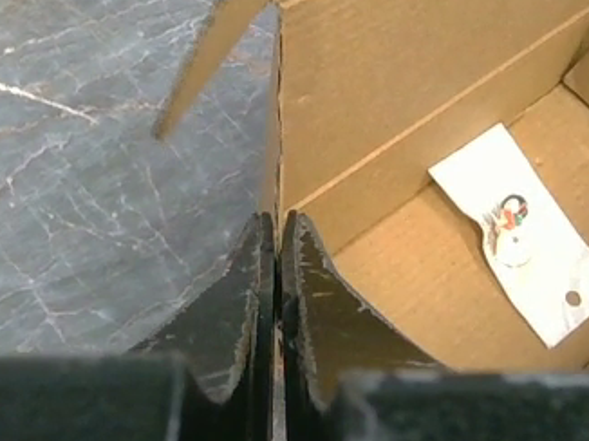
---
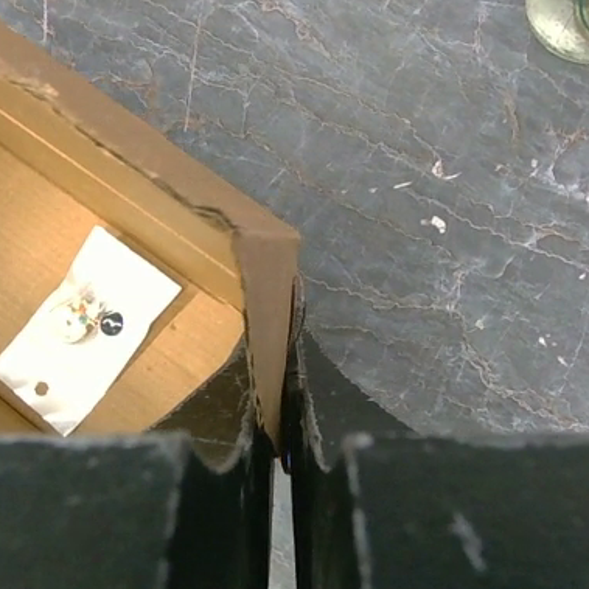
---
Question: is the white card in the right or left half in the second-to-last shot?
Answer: Right

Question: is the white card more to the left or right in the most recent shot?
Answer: Left

